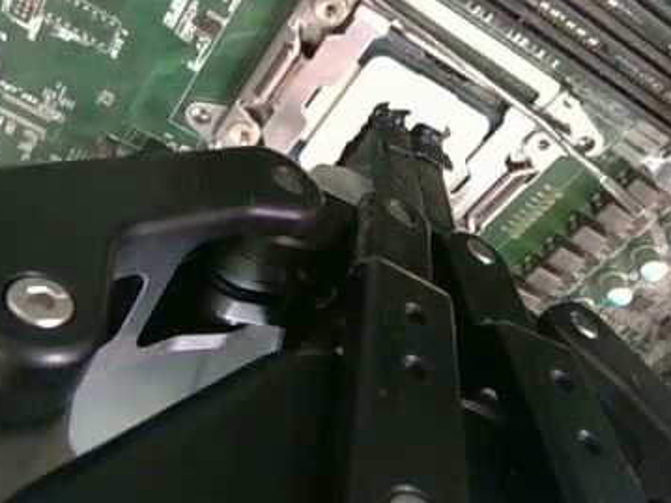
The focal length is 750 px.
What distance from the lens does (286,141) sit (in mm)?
206

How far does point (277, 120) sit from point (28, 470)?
0.477 feet

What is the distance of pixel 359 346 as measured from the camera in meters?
0.083

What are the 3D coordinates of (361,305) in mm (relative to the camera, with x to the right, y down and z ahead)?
(3, 6, 91)

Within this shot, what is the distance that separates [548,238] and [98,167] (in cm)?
16.8

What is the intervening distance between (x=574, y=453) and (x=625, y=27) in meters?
0.135

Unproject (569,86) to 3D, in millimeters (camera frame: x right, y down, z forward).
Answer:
(63, -44, 196)

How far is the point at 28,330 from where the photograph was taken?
68 mm

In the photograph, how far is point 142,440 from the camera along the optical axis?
0.224ft

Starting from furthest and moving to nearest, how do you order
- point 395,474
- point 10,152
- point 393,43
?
point 10,152 → point 393,43 → point 395,474

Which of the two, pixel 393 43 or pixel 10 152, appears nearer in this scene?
pixel 393 43

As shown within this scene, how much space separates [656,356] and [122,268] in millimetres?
226

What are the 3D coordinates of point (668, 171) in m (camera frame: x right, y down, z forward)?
(0.096, -0.023, 0.211)

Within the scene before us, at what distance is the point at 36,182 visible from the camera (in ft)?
0.277

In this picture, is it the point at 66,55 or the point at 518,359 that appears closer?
the point at 518,359

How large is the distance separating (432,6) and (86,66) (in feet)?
0.318

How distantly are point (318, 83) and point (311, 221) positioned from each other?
9.3 centimetres

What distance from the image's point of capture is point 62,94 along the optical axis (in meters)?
0.211

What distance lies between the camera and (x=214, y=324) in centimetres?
10.7

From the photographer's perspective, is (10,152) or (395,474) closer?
(395,474)

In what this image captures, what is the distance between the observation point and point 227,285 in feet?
0.353

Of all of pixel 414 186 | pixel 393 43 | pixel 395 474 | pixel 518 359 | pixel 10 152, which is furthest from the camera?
pixel 10 152

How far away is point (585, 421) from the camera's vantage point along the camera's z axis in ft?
0.286
